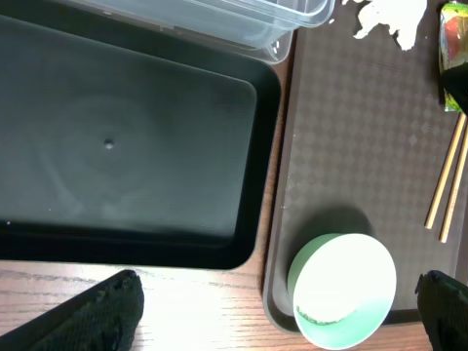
Question: Say whether the black tray seen at [122, 116] is left of the gripper.
Answer: yes

